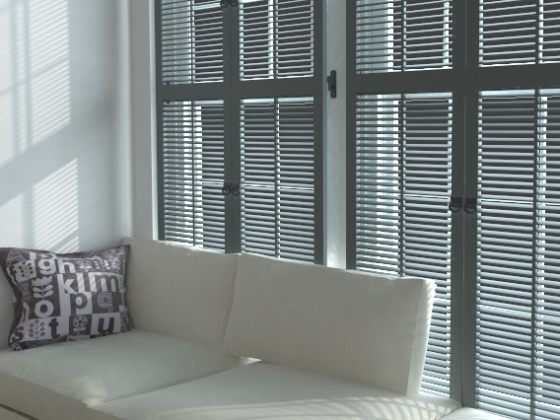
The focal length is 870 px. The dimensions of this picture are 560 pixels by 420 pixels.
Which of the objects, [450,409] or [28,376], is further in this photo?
[28,376]

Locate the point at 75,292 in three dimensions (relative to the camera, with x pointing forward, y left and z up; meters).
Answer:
(3.17, 0.74, -0.30)

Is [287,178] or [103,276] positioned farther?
[103,276]

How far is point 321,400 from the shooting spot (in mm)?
2455

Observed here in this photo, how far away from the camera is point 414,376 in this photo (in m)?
2.54

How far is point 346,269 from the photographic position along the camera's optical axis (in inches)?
111

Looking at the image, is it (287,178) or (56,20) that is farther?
(56,20)

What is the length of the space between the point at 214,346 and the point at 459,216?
1.03m

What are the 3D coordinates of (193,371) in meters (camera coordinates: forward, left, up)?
(2.88, 0.28, -0.53)

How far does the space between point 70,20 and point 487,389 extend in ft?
6.65

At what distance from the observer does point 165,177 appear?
11.2 feet

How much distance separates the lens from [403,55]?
2.60 metres

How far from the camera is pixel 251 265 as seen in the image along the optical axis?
9.88ft

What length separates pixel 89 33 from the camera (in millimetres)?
3376

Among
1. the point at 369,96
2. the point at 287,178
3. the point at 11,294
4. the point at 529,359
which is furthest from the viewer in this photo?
the point at 11,294

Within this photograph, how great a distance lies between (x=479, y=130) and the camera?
2.46 m

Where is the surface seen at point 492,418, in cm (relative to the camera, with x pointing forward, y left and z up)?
(236, -57, -56)

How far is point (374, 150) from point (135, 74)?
4.10 ft

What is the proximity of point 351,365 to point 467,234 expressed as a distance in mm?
526

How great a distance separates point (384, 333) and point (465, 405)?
309 mm

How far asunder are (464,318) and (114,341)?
1.29 metres

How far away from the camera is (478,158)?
96.9 inches

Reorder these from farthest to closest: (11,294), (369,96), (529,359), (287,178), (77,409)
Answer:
(11,294) → (287,178) → (369,96) → (77,409) → (529,359)
